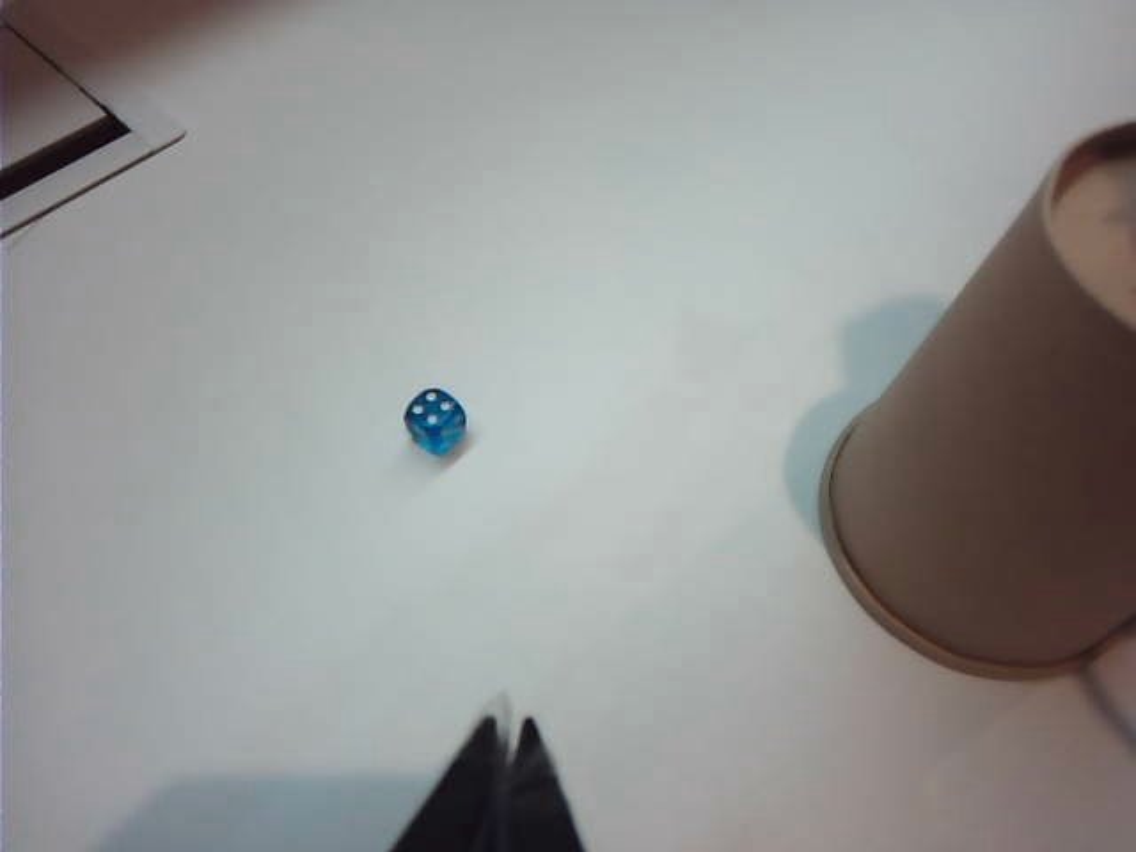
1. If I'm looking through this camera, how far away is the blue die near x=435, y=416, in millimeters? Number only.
199
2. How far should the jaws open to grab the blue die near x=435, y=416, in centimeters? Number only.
1.5
